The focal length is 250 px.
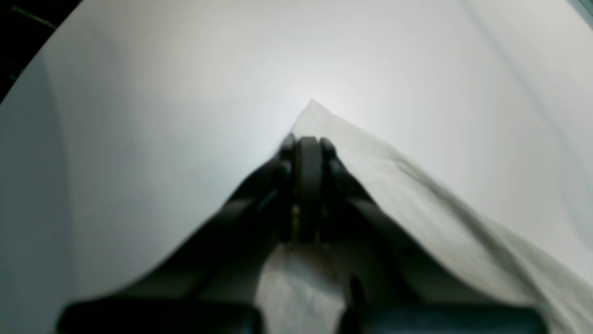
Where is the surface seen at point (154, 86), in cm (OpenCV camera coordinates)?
(-11.9, -6.7, 20.3)

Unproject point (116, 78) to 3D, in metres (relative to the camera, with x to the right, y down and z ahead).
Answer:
(-0.147, -0.073, 0.199)

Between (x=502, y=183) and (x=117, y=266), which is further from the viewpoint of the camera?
(x=502, y=183)

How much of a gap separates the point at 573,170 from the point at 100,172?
1.487 feet

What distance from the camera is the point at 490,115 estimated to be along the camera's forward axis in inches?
10.50

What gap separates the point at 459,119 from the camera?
0.256 m

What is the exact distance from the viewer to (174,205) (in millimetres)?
182

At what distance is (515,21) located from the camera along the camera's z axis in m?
0.318

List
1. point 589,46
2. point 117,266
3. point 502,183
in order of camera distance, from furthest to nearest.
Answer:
point 589,46 → point 502,183 → point 117,266

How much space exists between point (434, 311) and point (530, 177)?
306mm

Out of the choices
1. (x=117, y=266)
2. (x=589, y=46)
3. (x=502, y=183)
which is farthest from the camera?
(x=589, y=46)

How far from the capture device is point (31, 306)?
5.91 inches

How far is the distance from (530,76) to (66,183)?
1.541 feet

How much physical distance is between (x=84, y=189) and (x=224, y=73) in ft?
0.447

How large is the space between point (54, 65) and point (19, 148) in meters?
0.070

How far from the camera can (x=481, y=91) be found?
27.3 centimetres

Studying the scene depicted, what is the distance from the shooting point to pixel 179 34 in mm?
219

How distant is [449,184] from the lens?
0.231 meters

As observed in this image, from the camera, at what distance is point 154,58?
8.24 inches

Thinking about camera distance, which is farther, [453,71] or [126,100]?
[453,71]

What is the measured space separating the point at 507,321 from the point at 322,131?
191 mm

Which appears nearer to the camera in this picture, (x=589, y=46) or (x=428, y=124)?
(x=428, y=124)

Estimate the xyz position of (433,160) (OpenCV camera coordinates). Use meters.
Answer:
(0.125, -0.008, 0.237)
